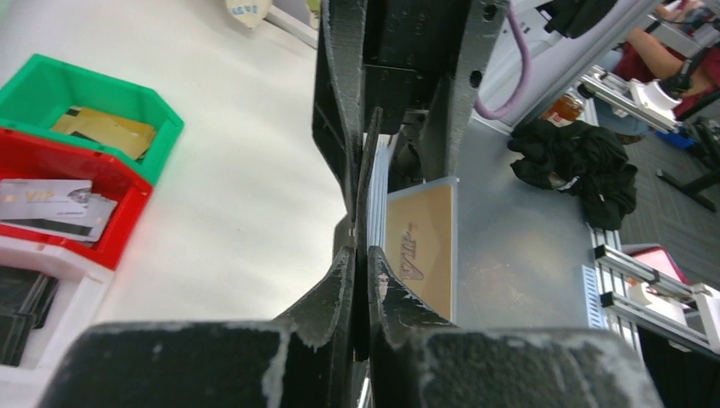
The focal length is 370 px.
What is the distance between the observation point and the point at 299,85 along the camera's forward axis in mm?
718

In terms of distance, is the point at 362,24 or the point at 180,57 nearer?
the point at 362,24

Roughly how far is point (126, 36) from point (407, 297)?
748 millimetres

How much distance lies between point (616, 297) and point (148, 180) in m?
0.842

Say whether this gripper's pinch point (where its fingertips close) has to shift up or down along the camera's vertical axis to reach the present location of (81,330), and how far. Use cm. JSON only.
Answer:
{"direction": "down", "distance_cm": 11.1}

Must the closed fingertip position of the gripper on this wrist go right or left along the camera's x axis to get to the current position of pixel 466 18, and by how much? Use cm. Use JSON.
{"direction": "right", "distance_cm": 5.4}

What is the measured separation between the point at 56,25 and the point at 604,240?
3.702 ft

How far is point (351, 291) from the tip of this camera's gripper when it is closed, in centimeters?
5.3

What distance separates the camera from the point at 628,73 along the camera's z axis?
132.5 centimetres

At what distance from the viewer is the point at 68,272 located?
0.393 meters

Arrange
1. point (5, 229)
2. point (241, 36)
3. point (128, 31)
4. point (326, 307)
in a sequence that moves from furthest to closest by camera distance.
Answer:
point (241, 36) → point (128, 31) → point (5, 229) → point (326, 307)

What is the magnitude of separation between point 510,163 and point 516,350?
880 millimetres

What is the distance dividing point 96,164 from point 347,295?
470 mm

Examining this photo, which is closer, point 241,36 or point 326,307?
point 326,307

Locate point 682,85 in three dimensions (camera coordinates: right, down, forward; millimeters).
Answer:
(1031, -389, 1184)

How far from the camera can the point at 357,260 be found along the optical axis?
0.124 meters

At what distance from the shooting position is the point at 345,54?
183mm

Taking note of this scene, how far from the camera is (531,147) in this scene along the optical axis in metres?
0.817

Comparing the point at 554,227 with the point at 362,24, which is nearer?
the point at 362,24

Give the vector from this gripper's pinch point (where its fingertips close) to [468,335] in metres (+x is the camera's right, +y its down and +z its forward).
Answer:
(0.011, -0.007, -0.116)

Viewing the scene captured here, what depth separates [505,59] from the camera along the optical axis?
20.25 inches

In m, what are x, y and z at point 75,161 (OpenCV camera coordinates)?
(-0.345, -0.051, 0.432)

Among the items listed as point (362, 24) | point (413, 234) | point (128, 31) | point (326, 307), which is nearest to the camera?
point (326, 307)

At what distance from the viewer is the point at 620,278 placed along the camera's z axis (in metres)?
0.780

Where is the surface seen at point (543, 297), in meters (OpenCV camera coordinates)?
(0.330, 0.170, 0.676)

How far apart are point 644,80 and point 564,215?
2.861 ft

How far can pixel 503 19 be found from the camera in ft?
0.620
